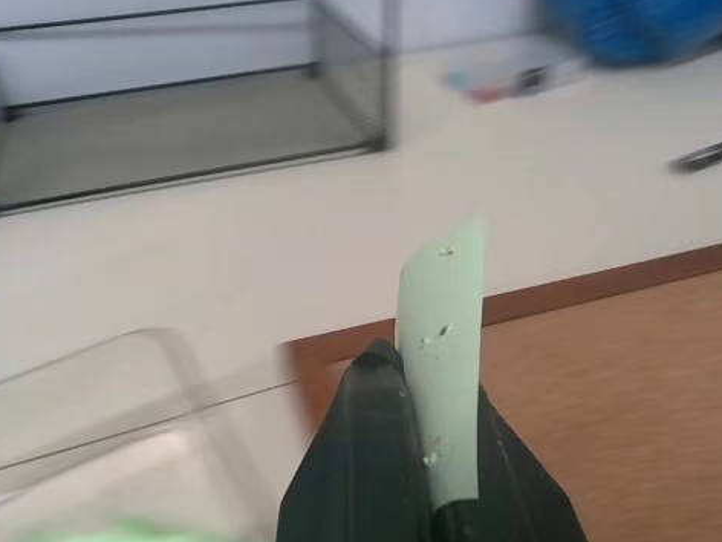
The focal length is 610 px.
From the image, the width of the green note is estimated at 1.0 cm.
